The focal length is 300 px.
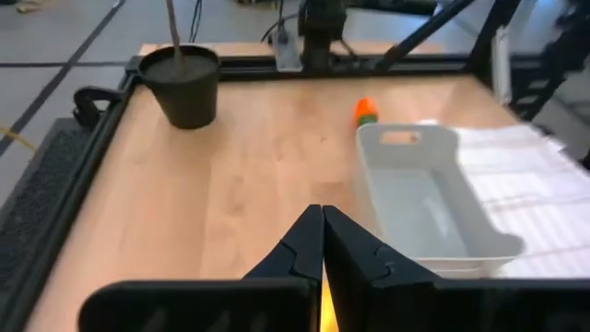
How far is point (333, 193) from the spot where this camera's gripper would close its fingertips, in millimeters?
302

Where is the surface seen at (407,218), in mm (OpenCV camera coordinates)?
(140, 62, 380)

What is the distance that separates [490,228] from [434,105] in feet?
1.028

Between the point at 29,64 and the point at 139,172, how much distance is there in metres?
2.444

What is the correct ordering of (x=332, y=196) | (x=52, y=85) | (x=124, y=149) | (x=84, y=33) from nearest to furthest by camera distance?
1. (x=332, y=196)
2. (x=124, y=149)
3. (x=52, y=85)
4. (x=84, y=33)

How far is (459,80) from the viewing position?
0.635 m

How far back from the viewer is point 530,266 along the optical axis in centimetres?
33.2

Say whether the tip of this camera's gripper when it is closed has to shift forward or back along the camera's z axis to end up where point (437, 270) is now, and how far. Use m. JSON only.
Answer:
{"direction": "forward", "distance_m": 0.151}

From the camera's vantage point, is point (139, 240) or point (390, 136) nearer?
point (139, 240)

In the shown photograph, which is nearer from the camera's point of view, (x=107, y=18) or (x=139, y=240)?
(x=139, y=240)

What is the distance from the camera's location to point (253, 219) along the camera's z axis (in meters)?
0.375

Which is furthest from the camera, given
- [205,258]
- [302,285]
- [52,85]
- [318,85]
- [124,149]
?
[52,85]

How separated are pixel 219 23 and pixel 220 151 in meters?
2.377

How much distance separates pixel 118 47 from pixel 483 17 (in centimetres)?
246.8

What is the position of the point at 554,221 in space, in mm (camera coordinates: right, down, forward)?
(321, 66, 369)

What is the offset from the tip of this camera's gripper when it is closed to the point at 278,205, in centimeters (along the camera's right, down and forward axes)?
(-3.4, 2.8, 28.2)

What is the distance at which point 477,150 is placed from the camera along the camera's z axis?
0.466 meters

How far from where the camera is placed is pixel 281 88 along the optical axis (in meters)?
0.581

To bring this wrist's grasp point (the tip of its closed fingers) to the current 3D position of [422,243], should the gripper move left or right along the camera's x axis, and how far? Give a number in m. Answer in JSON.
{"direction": "right", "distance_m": 0.139}

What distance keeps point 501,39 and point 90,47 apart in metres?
2.659

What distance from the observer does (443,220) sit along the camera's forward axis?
1.240 ft

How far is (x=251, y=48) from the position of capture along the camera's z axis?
0.681 meters

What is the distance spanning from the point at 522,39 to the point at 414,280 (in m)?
0.922

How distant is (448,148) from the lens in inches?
15.63

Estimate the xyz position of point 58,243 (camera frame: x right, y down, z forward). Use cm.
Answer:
(-27.0, 8.3, 33.3)

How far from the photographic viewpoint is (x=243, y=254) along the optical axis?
342mm

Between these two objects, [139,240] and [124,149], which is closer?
[139,240]
